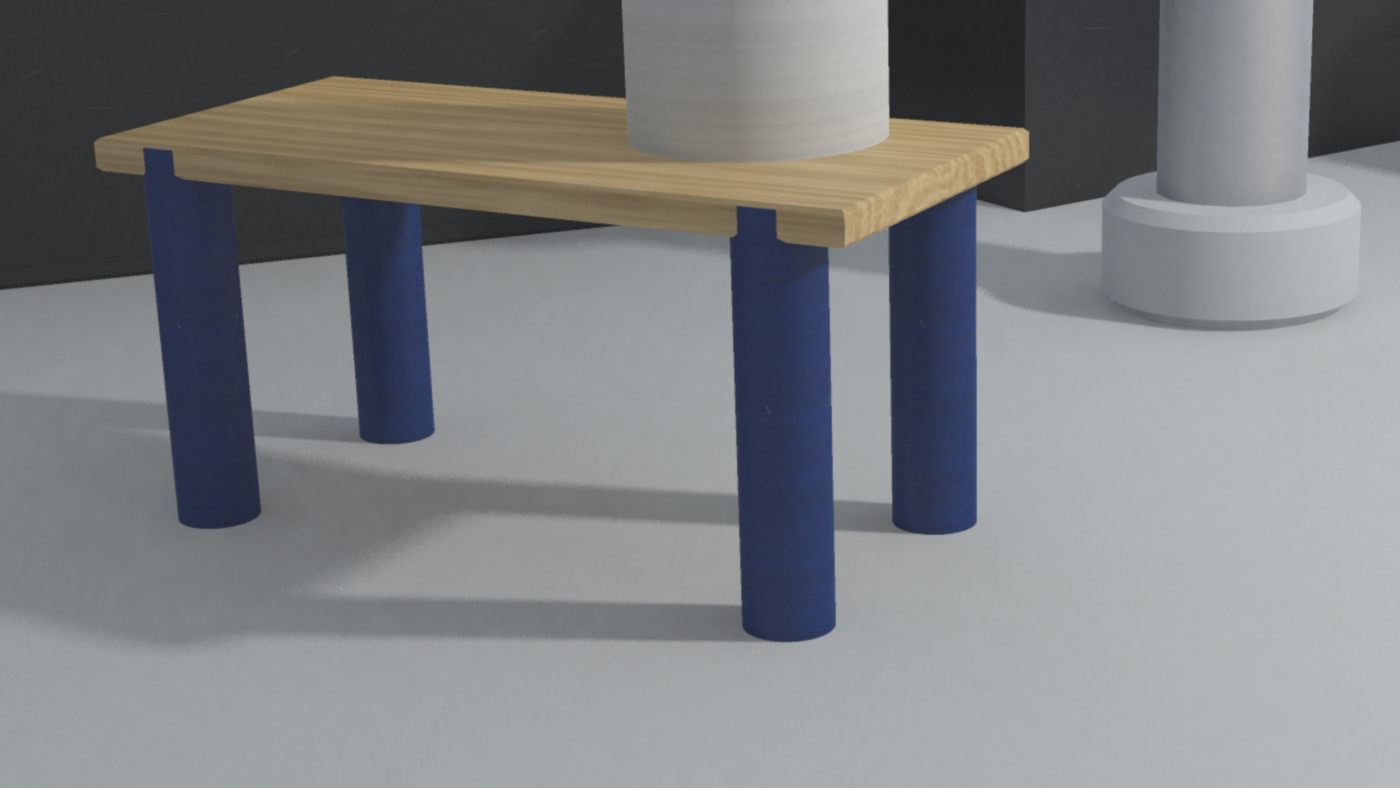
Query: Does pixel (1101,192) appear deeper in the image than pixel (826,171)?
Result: yes
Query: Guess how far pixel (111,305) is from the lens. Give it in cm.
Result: 82.9 centimeters
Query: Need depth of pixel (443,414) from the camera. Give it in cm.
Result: 70.0 centimeters
